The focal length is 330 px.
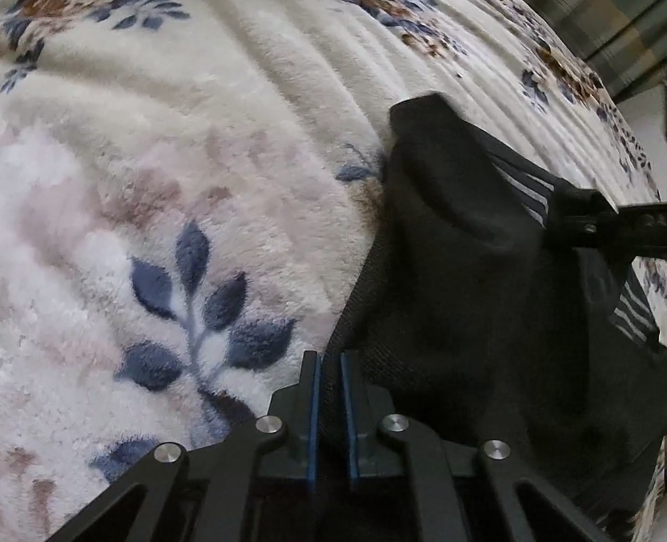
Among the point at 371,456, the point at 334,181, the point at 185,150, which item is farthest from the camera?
the point at 334,181

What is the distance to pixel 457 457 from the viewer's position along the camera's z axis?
66 millimetres

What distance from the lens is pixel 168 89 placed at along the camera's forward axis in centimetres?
13.1

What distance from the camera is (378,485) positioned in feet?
0.206

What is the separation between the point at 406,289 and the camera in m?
0.141

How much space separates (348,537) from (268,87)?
0.714ft

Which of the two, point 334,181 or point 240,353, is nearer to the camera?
point 240,353

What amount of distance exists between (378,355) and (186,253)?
0.279ft

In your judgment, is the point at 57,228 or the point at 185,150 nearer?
the point at 57,228

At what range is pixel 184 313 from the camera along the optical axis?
4.31 inches

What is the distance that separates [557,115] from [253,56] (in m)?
0.398

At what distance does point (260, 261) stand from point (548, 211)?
234mm

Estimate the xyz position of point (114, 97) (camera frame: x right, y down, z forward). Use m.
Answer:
(-0.108, -0.086, 0.118)

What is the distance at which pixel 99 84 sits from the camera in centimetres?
11.6

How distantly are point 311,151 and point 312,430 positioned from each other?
4.89 inches

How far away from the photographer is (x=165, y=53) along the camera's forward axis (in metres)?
0.136

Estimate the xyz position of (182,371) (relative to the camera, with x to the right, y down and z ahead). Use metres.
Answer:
(-0.053, 0.036, 0.103)

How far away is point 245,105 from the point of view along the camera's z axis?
0.476 feet

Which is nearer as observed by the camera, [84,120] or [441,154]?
[84,120]

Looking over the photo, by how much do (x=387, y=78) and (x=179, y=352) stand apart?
21.1 cm

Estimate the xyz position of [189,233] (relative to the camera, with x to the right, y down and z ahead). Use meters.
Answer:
(-0.056, -0.015, 0.118)

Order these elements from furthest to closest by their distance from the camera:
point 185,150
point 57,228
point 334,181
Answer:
point 334,181 > point 185,150 > point 57,228

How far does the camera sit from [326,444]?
0.354 feet
